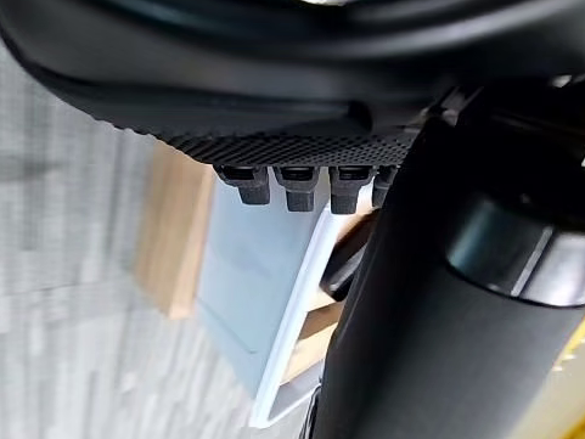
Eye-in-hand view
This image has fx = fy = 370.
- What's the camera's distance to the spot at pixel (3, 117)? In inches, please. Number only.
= 23.6
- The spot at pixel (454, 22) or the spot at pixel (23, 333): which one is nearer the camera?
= spot at pixel (454, 22)
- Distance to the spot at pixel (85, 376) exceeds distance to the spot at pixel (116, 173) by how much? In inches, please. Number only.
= 7.1
